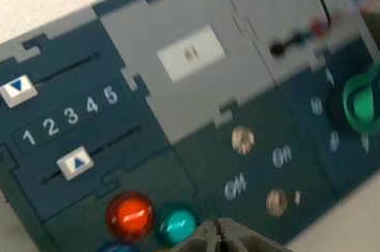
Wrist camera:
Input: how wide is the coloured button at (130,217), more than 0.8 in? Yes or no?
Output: Yes.
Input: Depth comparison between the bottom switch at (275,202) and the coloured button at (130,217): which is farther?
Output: The bottom switch.
